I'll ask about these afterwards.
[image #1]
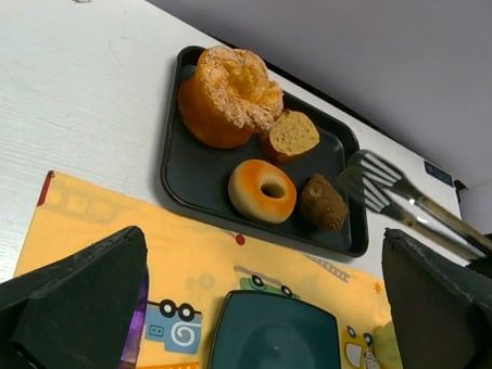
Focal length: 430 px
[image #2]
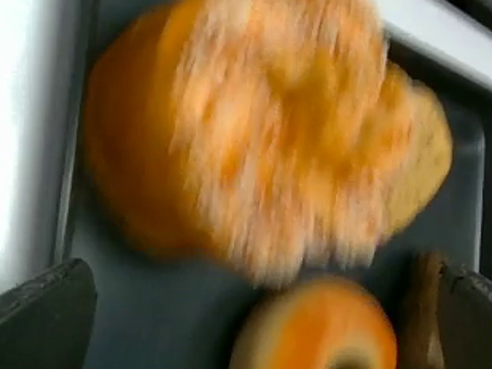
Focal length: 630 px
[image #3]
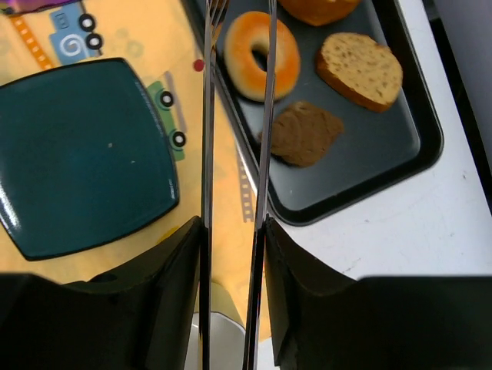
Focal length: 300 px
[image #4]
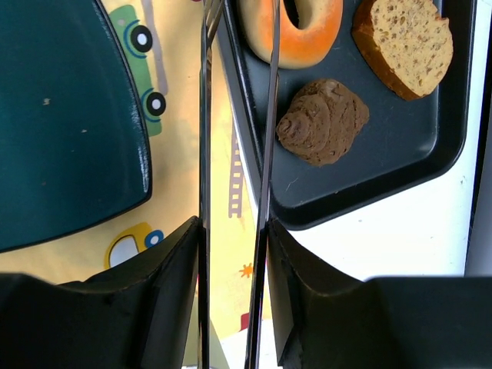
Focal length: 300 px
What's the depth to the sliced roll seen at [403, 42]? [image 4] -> about 0.27 m
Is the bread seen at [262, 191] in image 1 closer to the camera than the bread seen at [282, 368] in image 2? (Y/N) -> N
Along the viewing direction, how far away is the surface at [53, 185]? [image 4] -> about 0.22 m
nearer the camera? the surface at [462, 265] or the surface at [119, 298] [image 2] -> the surface at [119, 298]
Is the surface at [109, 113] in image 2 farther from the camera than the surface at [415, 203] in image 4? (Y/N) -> N
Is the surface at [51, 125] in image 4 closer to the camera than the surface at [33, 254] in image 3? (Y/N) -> Y
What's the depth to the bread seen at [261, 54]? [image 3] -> about 0.33 m
